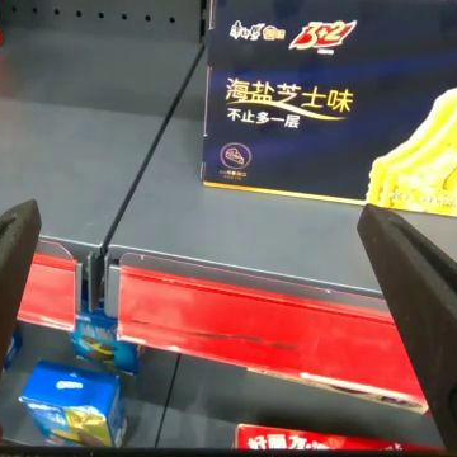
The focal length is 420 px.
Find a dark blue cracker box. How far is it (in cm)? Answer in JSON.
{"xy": [71, 400], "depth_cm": 44.4}
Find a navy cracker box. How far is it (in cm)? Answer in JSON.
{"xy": [394, 103], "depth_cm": 19.3}
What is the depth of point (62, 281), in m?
0.22
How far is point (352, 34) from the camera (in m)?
0.18
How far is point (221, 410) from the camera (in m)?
0.56
